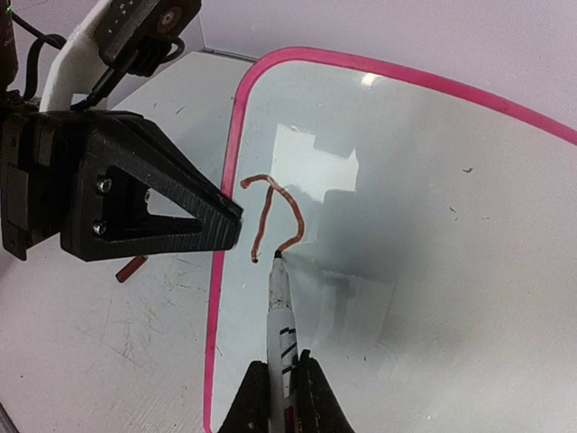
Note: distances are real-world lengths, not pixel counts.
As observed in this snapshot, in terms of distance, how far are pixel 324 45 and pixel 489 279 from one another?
559 millimetres

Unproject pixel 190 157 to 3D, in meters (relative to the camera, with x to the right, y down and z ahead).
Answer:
(-0.133, -0.088, 0.434)

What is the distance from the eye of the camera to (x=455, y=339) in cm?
13.0

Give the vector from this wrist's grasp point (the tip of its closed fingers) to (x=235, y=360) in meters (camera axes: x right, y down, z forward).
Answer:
(-0.030, 0.034, 0.077)

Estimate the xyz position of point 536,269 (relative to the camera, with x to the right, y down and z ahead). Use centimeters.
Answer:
(11.7, 2.4, 10.8)

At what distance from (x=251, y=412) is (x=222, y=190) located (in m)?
0.096

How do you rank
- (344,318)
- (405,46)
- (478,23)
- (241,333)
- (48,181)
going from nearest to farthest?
1. (48,181)
2. (344,318)
3. (241,333)
4. (478,23)
5. (405,46)

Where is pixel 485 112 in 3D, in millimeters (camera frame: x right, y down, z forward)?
(77, -40, 96)

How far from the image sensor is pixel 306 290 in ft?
0.467

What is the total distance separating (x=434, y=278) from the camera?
12.3 centimetres

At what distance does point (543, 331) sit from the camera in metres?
0.116

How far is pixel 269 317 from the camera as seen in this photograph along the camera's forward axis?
0.106m

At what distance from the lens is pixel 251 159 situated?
0.130 m

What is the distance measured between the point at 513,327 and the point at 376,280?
8.0 cm

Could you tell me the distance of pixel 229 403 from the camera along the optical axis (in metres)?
0.188

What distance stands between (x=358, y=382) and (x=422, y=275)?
75 millimetres

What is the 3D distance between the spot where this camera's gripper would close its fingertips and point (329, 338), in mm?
59

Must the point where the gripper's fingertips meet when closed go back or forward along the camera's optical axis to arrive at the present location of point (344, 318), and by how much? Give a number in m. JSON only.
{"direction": "forward", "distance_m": 0.048}

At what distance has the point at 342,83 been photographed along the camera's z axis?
11.0 cm

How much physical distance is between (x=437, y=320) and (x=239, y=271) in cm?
9.9

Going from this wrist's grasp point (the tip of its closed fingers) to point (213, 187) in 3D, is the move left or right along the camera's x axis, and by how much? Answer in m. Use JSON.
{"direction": "left", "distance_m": 0.034}

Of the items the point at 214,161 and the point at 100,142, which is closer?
the point at 100,142

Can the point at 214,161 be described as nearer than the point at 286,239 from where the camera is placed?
No

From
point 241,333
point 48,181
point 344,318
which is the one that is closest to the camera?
point 48,181

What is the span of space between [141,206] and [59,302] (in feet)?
0.916

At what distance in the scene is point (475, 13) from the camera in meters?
0.328

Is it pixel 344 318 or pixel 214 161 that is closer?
pixel 344 318
